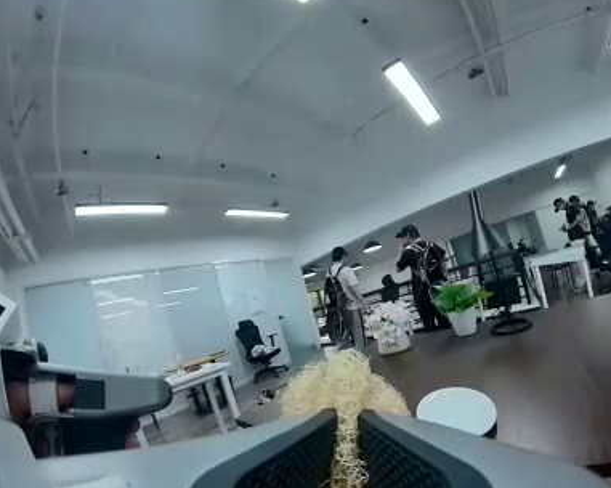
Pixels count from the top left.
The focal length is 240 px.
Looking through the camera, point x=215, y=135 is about 11.2ft away.
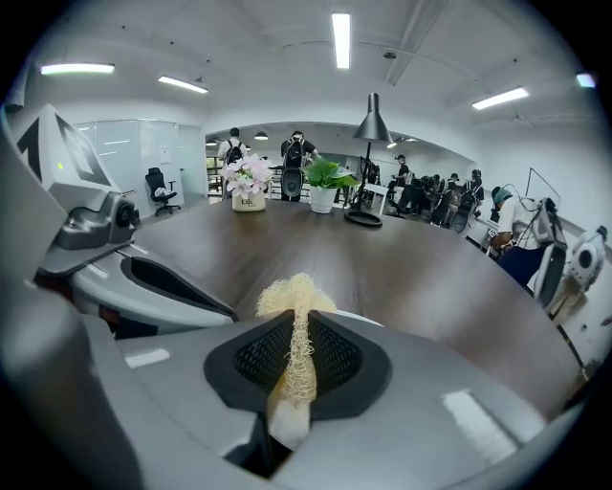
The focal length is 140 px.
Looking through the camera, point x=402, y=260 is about 0.9ft away.
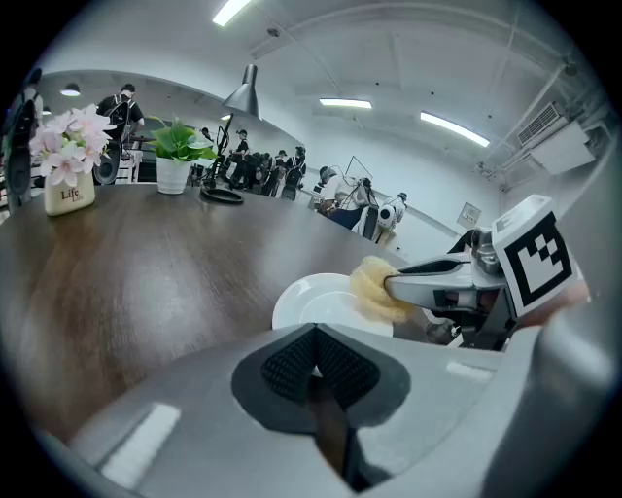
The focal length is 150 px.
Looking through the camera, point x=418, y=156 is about 8.3ft away.
